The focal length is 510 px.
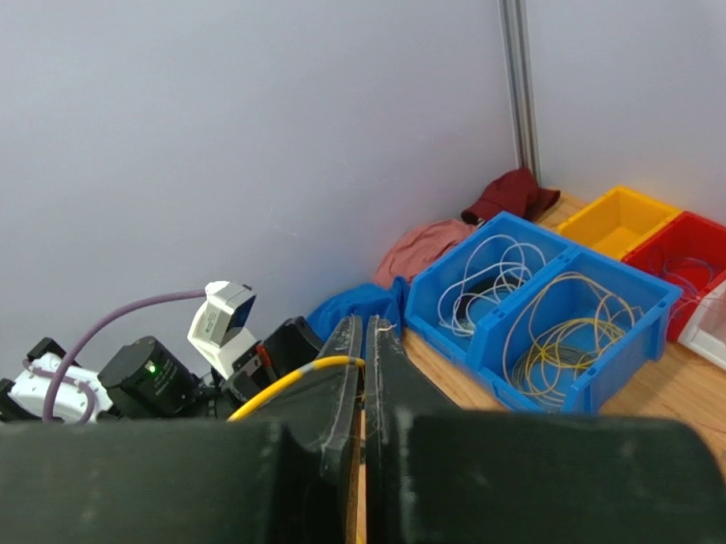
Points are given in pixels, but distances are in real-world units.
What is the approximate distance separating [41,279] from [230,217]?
11.13 inches

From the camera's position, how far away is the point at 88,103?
25.56 inches

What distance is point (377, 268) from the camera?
1.007m

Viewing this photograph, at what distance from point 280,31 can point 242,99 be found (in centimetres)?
11.0

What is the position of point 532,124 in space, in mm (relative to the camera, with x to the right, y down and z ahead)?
(328, -287, 984)

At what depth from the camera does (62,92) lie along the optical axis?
63.1cm

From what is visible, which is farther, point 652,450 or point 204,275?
point 204,275

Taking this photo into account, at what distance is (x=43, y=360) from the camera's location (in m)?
0.608

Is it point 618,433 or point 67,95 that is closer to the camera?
point 618,433

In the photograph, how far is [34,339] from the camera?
2.488 feet

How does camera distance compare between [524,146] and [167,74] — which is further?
[524,146]

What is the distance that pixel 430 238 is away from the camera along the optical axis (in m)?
0.959

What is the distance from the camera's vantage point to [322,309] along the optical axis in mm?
923

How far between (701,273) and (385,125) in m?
0.551

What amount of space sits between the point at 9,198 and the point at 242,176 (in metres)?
0.309

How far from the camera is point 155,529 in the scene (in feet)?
0.099

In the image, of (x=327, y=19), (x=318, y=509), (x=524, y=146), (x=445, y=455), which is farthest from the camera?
(x=524, y=146)

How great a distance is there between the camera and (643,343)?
2.165ft

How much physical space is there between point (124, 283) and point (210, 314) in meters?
0.455

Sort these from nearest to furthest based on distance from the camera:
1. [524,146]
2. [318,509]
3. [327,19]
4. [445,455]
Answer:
[445,455]
[318,509]
[327,19]
[524,146]

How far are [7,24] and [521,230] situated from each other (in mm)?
739

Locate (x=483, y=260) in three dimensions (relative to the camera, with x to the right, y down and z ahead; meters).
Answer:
(0.202, -0.019, 0.854)

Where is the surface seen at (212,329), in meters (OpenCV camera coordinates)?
(-0.120, 0.046, 0.409)
